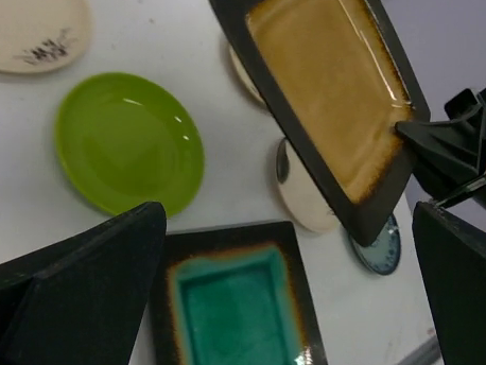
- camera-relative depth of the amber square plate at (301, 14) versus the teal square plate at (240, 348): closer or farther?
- Closer
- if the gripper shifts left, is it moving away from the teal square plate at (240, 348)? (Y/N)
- N
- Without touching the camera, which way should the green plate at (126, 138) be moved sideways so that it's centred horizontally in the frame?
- Right
